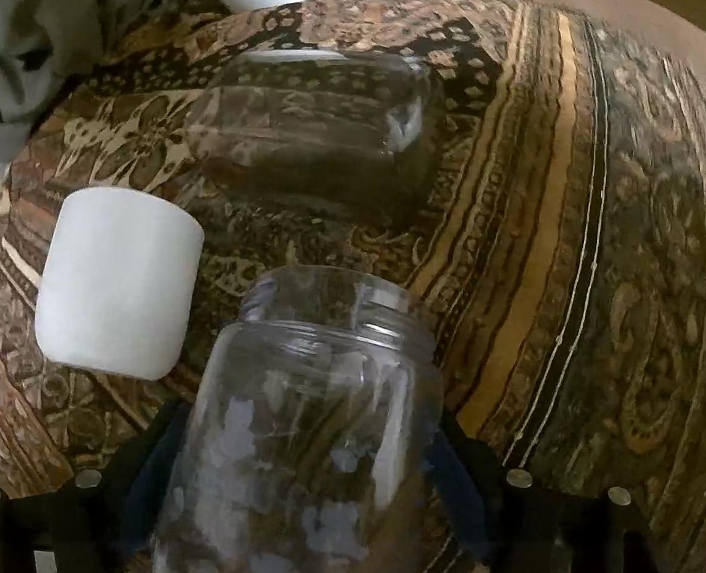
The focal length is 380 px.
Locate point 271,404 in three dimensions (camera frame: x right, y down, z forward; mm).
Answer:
(-17, 25, 76)

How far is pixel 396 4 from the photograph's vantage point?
0.244m

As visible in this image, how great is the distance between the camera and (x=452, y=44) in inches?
8.15

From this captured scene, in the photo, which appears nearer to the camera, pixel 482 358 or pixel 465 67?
pixel 482 358

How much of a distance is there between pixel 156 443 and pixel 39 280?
0.215 m

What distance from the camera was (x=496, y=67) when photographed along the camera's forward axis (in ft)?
0.626

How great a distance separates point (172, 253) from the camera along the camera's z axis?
0.129 m

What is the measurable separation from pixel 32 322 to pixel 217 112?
0.623 feet

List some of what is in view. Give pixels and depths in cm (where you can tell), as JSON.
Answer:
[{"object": "clear square glass container", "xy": [313, 136]}, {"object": "white cup", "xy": [117, 283], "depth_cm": 11.2}, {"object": "clear glass jar cup", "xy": [301, 466]}]

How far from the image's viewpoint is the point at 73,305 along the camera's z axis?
104mm

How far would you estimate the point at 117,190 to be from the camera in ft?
0.370

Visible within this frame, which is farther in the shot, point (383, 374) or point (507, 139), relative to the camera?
point (507, 139)

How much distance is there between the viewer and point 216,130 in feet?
0.442

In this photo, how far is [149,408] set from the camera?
0.143 metres

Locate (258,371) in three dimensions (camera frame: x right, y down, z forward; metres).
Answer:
(-0.021, 0.019, 0.080)

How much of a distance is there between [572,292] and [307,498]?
12.0 cm

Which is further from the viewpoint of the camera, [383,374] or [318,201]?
[318,201]

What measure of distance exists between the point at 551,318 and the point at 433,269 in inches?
1.99
